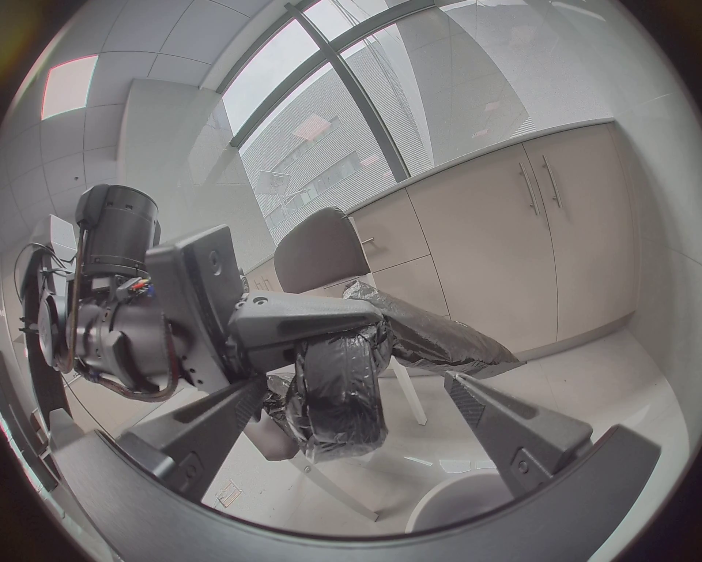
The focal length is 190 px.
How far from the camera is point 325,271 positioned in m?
0.52

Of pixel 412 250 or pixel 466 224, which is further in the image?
pixel 412 250

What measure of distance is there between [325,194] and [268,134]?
0.76 meters

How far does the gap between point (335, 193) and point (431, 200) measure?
753 millimetres

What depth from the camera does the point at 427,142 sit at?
81.7cm

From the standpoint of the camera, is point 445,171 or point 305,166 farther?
point 305,166

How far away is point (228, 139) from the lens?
1303 mm

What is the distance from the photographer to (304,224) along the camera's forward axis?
0.52m

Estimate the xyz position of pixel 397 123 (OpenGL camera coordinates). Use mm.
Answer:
(253, 863, -836)

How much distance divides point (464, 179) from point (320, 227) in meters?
0.43

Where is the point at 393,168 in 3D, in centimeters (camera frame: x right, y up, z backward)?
(22.3, 58.8, -89.2)

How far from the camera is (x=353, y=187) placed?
1.04 m

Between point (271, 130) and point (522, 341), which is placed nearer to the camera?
point (522, 341)

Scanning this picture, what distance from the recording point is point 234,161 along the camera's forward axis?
1.34m

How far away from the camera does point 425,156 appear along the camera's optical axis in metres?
0.85

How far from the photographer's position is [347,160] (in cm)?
99.1

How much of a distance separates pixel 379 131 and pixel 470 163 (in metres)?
0.66

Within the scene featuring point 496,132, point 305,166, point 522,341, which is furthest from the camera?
point 305,166

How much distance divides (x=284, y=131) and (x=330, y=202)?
67.8cm

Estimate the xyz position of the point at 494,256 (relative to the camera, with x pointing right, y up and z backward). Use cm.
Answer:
(42.8, 7.4, -48.2)

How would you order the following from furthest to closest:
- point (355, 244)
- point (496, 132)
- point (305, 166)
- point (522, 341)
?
point (305, 166), point (496, 132), point (522, 341), point (355, 244)

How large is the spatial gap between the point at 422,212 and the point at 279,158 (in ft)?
3.99

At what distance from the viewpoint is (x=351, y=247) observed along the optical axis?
1.476ft
